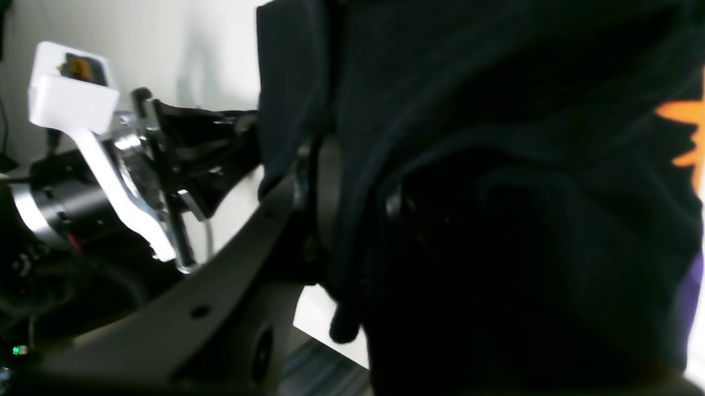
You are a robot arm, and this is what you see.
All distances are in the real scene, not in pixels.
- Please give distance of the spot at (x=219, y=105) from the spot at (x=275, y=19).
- ~4.0 inches
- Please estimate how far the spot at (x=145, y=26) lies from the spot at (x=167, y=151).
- Estimated: 9.8 inches.
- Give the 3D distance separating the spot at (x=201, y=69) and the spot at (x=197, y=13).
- My estimate is 2.1 inches.
